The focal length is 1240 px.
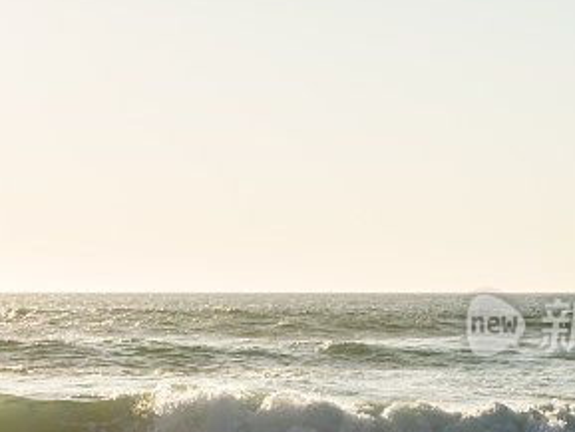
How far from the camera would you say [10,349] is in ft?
92.1

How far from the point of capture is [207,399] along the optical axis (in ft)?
54.9

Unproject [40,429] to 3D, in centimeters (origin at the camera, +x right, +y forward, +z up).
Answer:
(-336, 1652, -291)

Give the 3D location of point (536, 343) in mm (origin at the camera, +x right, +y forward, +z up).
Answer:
(6673, 34618, -3500)

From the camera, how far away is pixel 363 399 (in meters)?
19.5

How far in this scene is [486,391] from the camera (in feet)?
70.5

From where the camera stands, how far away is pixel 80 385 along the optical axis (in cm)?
2119

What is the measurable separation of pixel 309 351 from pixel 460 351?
12.1 feet

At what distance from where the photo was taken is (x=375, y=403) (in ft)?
58.0

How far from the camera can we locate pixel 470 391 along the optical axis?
2134 centimetres

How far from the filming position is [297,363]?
88.9 ft

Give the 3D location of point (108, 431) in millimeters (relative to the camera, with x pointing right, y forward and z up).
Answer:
(-2400, 16400, -2899)

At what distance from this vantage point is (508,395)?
68.7 feet
